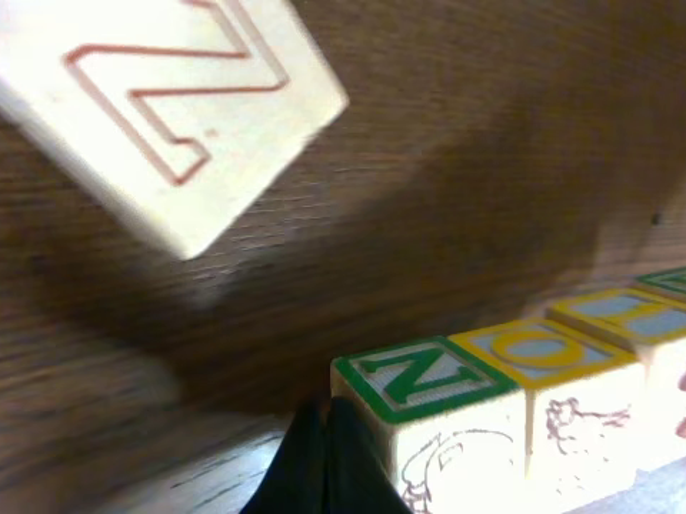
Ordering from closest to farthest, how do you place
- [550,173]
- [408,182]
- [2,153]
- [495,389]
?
[2,153] → [495,389] → [408,182] → [550,173]

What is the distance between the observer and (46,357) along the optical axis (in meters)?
0.072

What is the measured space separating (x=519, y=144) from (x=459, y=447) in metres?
0.088

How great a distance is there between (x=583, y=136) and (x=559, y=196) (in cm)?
2.2

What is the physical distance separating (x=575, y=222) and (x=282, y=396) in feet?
0.383

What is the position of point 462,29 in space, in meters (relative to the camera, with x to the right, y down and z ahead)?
(0.029, -0.056, 0.113)

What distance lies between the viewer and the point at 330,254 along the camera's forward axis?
10.1cm

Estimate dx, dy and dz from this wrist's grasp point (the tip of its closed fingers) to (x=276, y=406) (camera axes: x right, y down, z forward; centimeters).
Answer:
(-1.1, -0.2, 0.3)

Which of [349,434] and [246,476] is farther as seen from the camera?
[246,476]

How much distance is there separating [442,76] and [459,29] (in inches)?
0.50

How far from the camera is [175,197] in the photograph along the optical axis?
5.0 cm

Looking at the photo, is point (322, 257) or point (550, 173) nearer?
point (322, 257)

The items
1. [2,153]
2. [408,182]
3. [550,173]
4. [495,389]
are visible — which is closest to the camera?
[2,153]

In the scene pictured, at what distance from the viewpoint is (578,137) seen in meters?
0.151

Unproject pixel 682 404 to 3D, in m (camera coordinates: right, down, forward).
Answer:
(0.080, 0.035, 0.110)

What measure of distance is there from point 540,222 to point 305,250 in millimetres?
86

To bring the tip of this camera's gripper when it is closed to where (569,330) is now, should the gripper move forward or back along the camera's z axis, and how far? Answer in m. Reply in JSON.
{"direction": "forward", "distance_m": 0.019}

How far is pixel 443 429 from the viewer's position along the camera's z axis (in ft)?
0.267

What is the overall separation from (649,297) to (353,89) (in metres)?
0.100

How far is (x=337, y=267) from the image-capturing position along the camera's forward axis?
10.3 cm

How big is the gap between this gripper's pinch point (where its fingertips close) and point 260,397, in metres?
0.014

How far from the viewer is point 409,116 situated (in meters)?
0.108

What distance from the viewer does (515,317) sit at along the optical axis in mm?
146

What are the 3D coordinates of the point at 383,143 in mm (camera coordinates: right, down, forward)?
(9, -25, 105)

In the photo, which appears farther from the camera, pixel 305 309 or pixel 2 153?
pixel 305 309

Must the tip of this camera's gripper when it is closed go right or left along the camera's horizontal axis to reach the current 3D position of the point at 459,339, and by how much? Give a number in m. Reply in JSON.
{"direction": "right", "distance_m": 0.031}

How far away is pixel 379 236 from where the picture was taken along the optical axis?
0.108 meters
